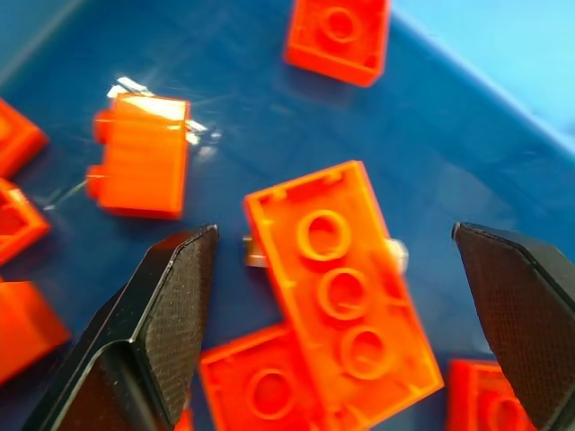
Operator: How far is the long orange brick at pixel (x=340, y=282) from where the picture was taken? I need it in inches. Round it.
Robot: 3 inches
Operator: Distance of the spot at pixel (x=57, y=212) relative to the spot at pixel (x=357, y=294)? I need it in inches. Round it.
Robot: 3 inches
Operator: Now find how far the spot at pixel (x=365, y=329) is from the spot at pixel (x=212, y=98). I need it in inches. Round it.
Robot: 3 inches
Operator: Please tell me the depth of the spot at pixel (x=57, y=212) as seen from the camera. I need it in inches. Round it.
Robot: 4 inches
